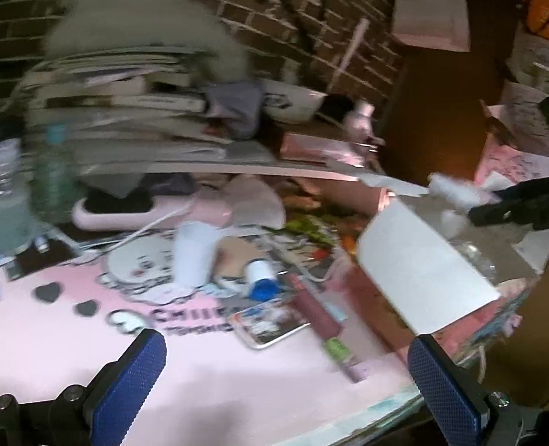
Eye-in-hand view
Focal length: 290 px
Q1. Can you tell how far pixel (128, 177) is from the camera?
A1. 289 millimetres

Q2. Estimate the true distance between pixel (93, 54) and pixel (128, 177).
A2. 211 millimetres

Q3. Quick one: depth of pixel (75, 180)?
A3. 268 millimetres

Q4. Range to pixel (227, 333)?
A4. 228 millimetres

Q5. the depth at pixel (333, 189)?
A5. 522 millimetres

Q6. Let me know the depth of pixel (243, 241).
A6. 337 millimetres

